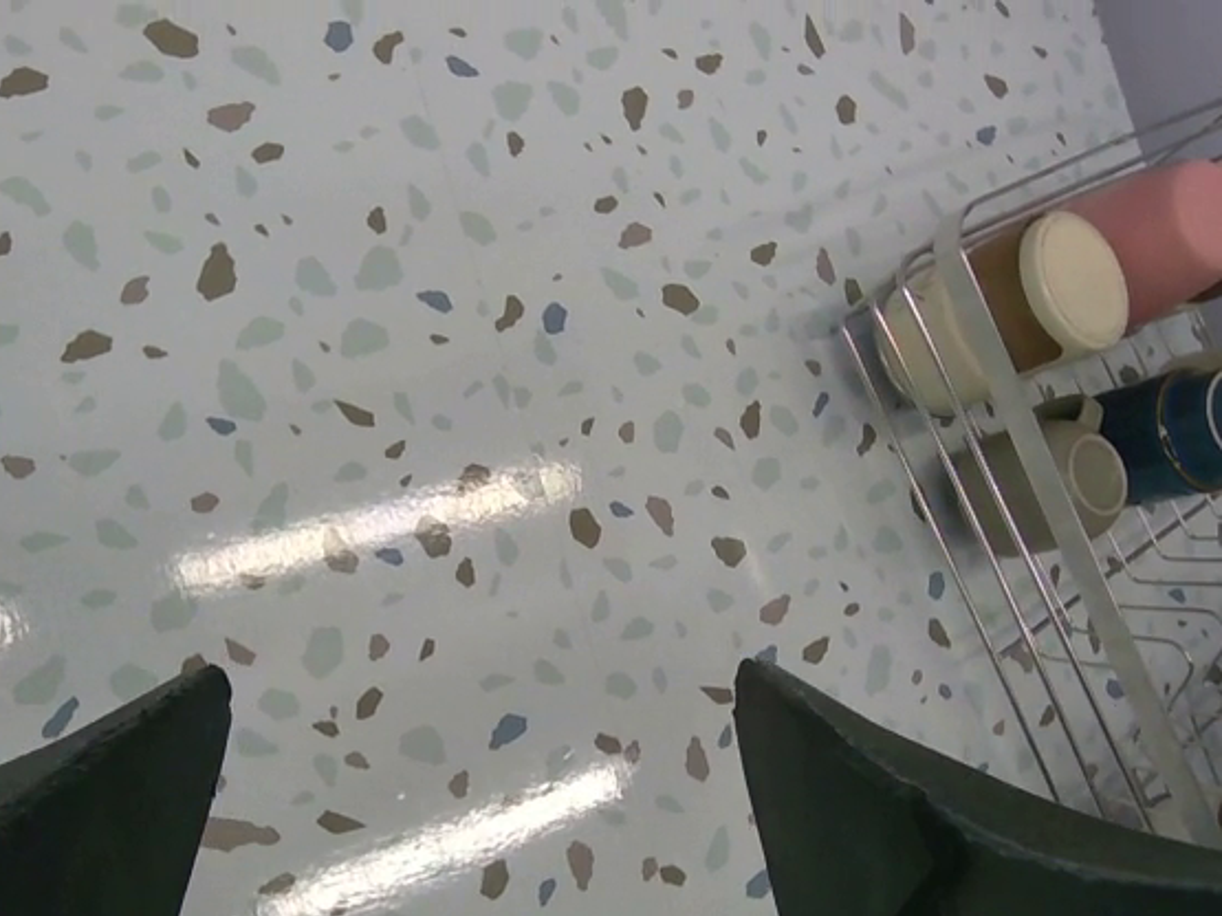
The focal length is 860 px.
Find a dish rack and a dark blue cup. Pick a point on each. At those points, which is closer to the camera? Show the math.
Dish rack: at (1097, 628), depth ~ 36.4 cm
Dark blue cup: at (1161, 428), depth ~ 41.5 cm
Depths: 36.4 < 41.5
Closer: dish rack
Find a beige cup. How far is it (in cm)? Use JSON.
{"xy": [1086, 461], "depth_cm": 40.5}
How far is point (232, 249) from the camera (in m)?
0.351
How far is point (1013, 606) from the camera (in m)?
0.430
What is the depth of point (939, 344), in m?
0.406
